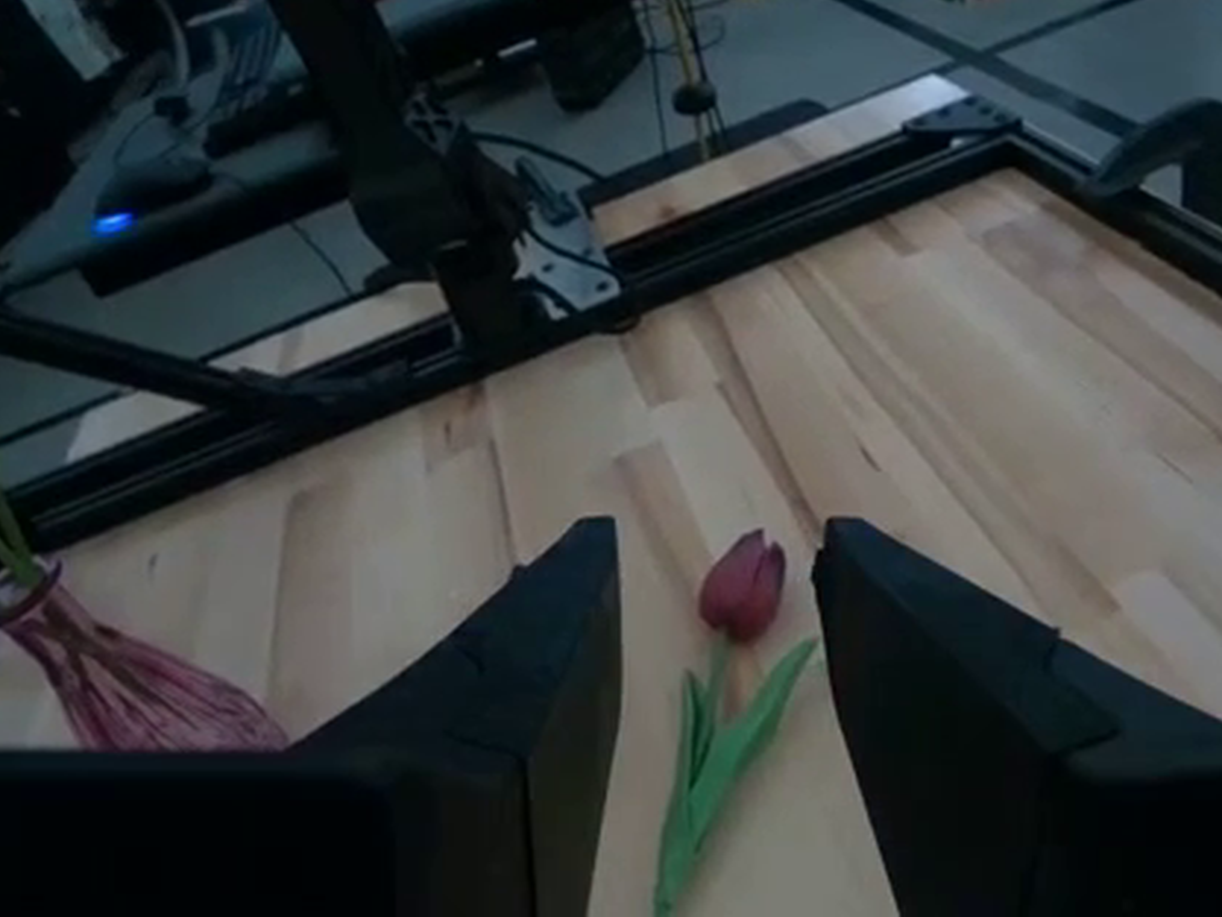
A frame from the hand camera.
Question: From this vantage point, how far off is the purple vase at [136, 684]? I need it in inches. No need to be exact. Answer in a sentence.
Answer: The purple vase at [136, 684] sits 15in from the camera.

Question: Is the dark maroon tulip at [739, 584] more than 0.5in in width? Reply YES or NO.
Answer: YES

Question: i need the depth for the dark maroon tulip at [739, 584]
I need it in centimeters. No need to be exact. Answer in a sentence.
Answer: The dark maroon tulip at [739, 584] is at a depth of 40cm.

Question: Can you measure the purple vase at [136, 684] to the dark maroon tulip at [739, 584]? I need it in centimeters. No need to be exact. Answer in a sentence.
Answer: Taking depth into account, the purple vase at [136, 684] and the dark maroon tulip at [739, 584] are 24cm apart.

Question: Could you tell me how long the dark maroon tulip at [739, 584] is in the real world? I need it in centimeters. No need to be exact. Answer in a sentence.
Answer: The actual length of the dark maroon tulip at [739, 584] is close to 5cm.

